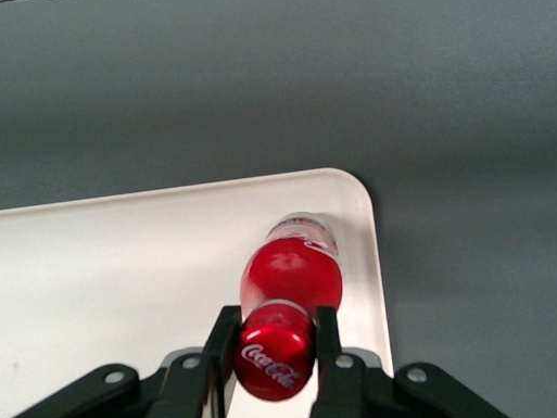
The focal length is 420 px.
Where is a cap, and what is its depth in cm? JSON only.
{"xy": [276, 354], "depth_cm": 12.6}
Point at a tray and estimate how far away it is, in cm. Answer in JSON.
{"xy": [71, 288], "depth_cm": 34.2}
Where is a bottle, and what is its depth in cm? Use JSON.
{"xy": [292, 277], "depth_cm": 17.6}
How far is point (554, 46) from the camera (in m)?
0.34
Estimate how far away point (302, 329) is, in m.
0.13
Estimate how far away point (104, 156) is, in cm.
34.6
